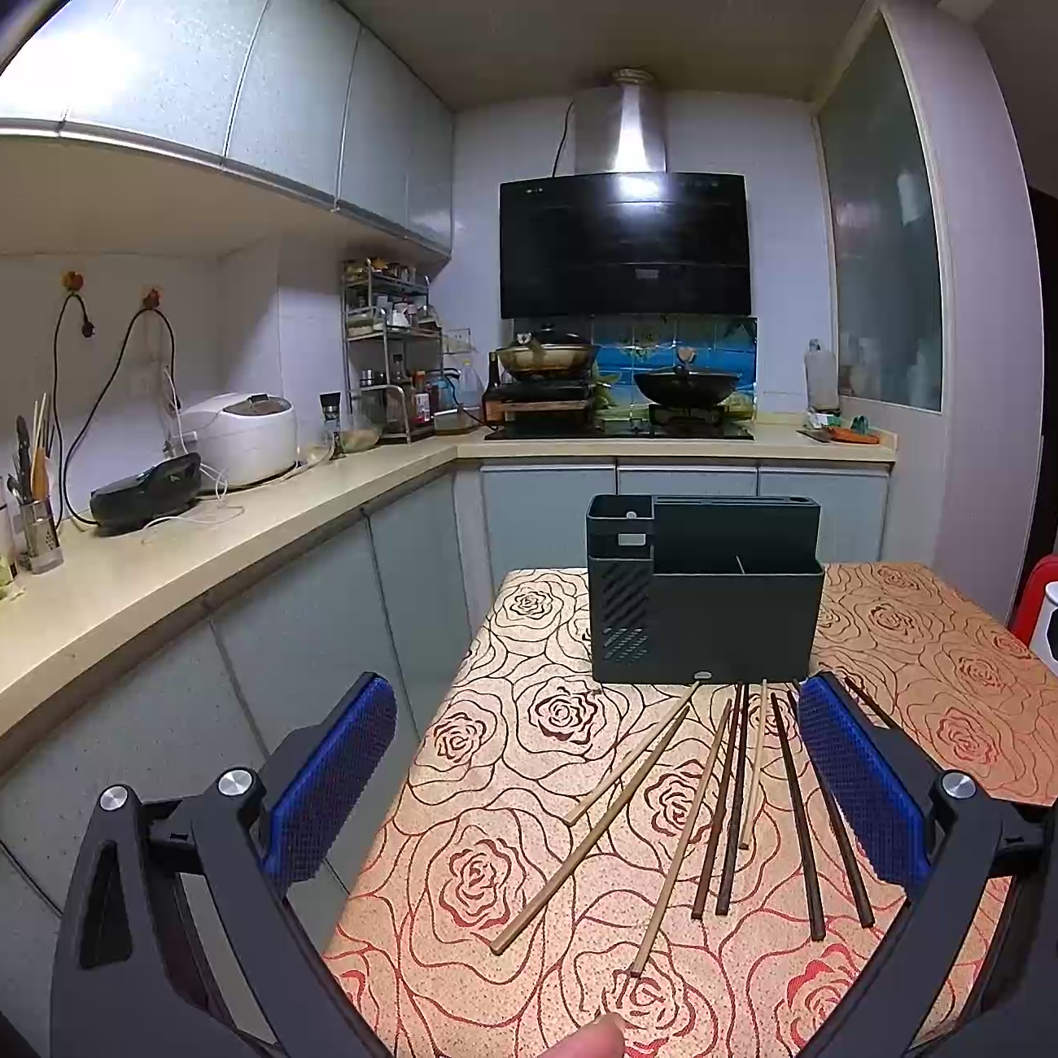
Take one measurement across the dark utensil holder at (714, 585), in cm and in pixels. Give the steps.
True size ≈ 20.6 cm
Opposite edges: (589, 589), (821, 589)
Size in the image = 821 - 589 = 232 px
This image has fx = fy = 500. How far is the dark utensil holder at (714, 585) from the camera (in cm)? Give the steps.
Distance = focal length · true size / size in the image = 500 · 20.6 / 232 = 44.4 cm
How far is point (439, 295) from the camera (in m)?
1.70
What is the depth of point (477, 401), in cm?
175.6
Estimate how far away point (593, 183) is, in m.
1.41
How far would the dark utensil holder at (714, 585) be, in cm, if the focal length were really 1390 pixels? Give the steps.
Distance = focal length · true size / size in the image = 1390 · 20.6 / 232 = 123.4 cm
